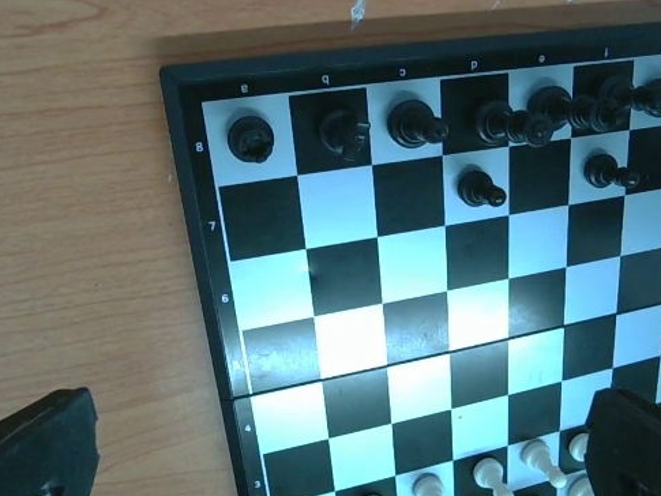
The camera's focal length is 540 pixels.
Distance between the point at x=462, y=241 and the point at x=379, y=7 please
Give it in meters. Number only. 0.11
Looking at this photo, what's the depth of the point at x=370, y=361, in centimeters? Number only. 25
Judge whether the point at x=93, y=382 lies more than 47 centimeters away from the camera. No
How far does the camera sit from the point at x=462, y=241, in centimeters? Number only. 24
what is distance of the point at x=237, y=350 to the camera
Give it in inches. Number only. 9
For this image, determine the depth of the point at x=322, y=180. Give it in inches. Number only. 9
